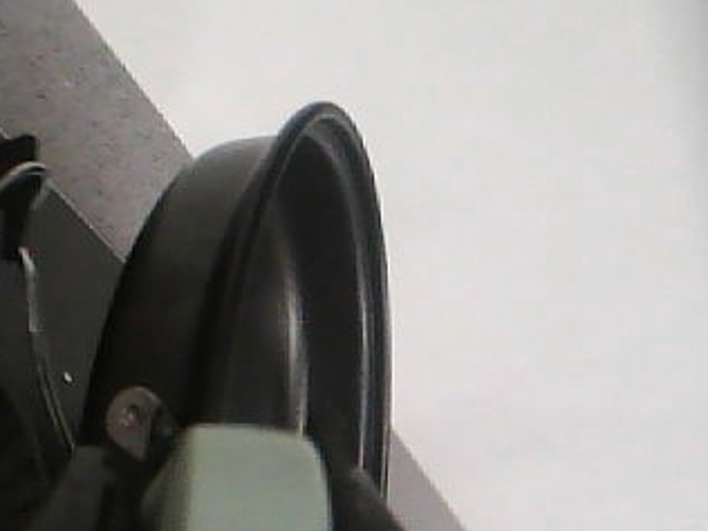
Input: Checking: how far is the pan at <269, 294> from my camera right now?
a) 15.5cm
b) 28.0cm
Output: b)
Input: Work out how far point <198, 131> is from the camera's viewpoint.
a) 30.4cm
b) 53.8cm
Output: b)
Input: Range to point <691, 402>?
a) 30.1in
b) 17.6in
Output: a)
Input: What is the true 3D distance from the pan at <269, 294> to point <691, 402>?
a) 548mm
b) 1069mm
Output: a)
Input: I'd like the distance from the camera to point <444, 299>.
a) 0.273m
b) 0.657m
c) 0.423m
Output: b)
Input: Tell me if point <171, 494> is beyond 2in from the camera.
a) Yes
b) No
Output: a)
